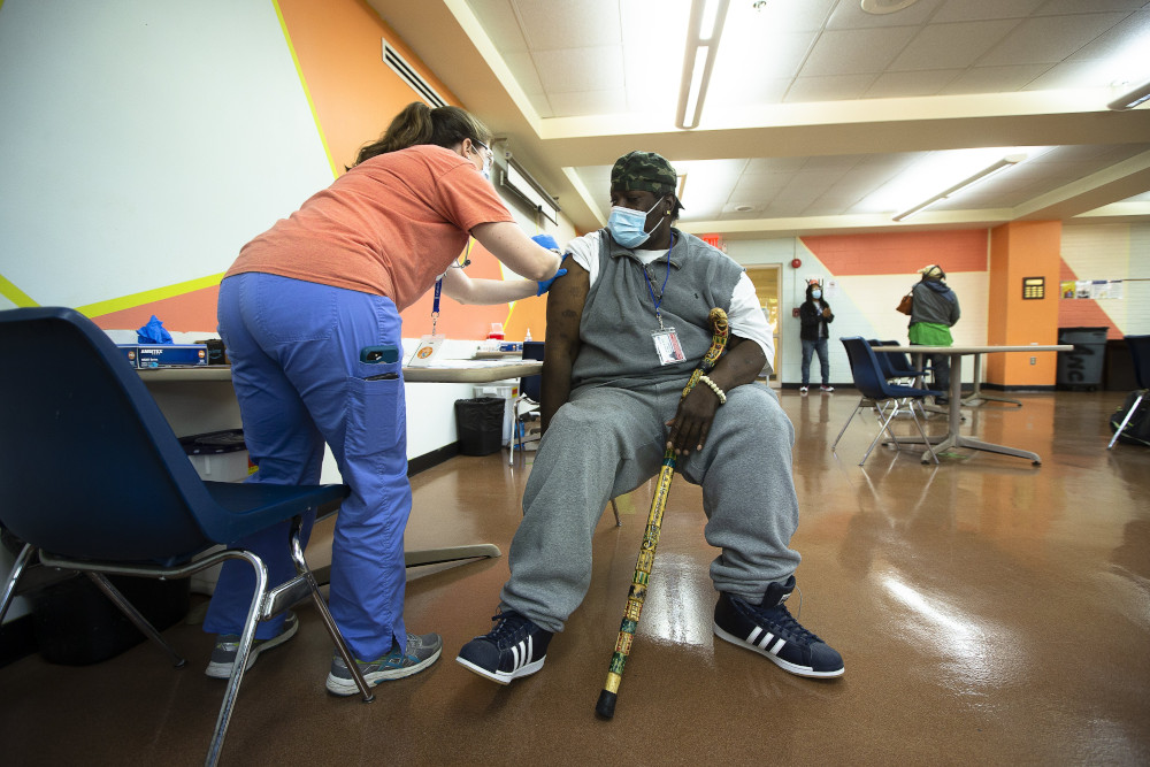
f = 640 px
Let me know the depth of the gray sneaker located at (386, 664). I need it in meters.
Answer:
1.24 metres
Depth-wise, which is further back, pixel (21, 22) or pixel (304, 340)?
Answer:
Pixel (21, 22)
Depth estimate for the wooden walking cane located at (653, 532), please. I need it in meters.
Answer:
1.30 metres
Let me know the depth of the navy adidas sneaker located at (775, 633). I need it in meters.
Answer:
1.28 metres
